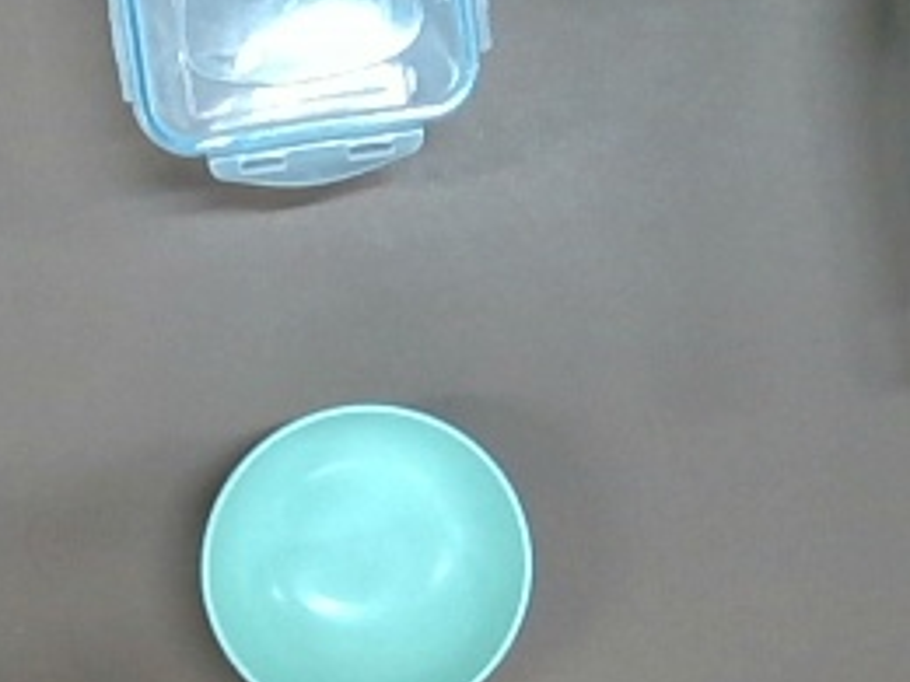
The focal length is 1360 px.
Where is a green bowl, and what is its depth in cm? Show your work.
Pixel: (365, 571)
Edge pixels: (204, 568), (530, 568)
Apparent size = 530 − 204 = 326 px
Actual size ≈ 13.6 cm
Distance from the camera = focal length × actual size ÷ apparent size = 1360 × 13.6 ÷ 326 = 56.7 cm
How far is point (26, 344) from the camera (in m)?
0.585
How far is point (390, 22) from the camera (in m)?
0.505
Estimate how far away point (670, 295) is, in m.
0.584
